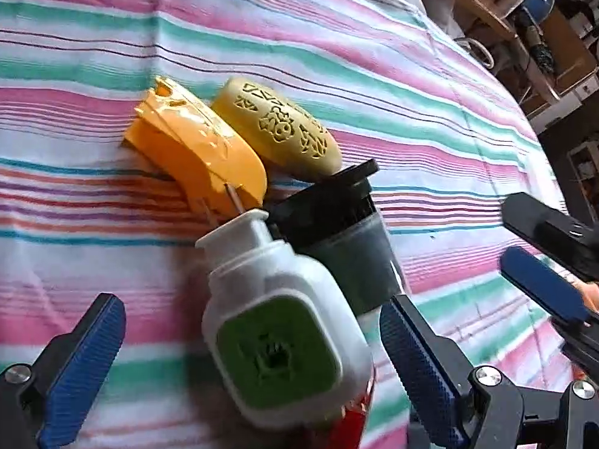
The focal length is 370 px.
- What's the actual width across the black lid at (320, 203)? Roughly is fine. Use a full sentence.
- The true width of the black lid at (320, 203) is 21 millimeters.
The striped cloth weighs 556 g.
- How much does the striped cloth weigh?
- 556 g
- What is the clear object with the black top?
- A small container with a lid
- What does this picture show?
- A gripper with dark and blue fingers is over a striped cloth holding a small pile of items, including a white plug-like object with a green face, a clear container with a black lid, and orange and yellow objects.
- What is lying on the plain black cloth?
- The cloth isn't plain black; it's striped in several colours.
